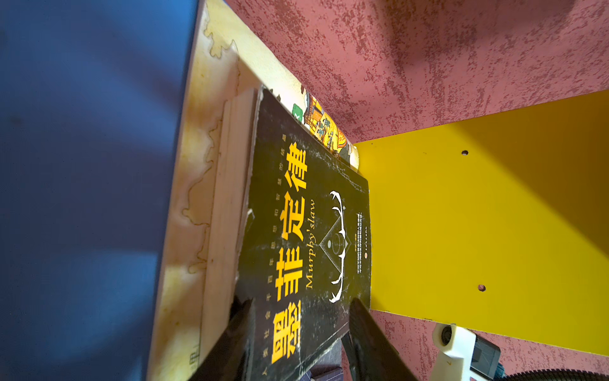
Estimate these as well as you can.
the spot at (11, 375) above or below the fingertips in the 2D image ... below
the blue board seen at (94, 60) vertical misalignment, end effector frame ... up by 3.6 inches
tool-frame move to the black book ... right by 0.1 inches, then up by 0.1 inches, then forward by 1.9 inches
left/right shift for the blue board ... left by 2.8 inches
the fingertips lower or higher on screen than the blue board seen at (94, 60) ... lower
